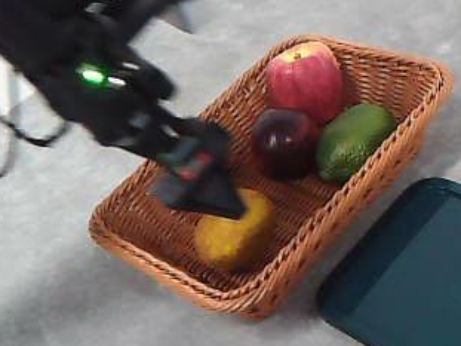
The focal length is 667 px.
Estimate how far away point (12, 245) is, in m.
0.649
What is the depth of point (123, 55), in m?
0.412
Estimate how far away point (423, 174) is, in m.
0.574
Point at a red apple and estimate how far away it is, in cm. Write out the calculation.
Position in the image: (306, 80)
Edge pixels: (267, 90), (345, 80)
Apparent size = sqrt((345 - 267)**2 + (90 - 80)**2) = 79 px
Physical size ~ 7.1 cm
Distance = focal length * physical size / apparent size = 667 * 7.1 / 79 = 59.9 cm
